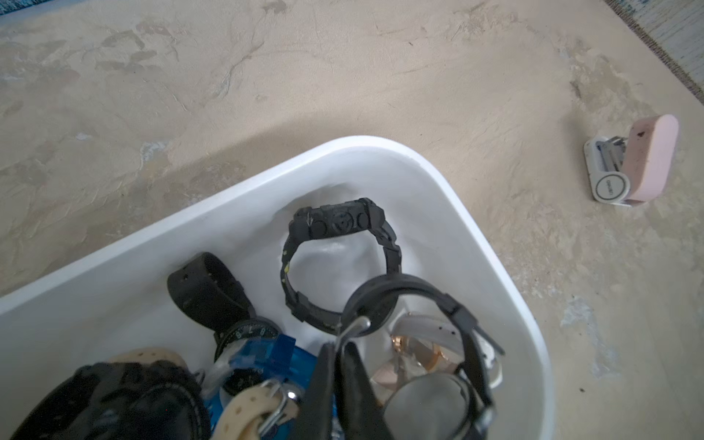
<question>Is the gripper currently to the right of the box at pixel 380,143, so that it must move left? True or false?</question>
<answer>False.</answer>
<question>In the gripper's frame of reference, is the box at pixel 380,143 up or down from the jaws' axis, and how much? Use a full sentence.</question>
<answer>The up/down offset of the box at pixel 380,143 from the tool axis, in the gripper frame, is 61 mm up.</answer>
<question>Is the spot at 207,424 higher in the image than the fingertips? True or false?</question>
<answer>False.</answer>
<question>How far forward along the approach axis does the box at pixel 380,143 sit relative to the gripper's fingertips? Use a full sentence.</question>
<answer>The forward distance from the fingertips along the approach axis to the box at pixel 380,143 is 68 mm.</answer>
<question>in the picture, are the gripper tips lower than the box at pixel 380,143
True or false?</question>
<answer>True.</answer>
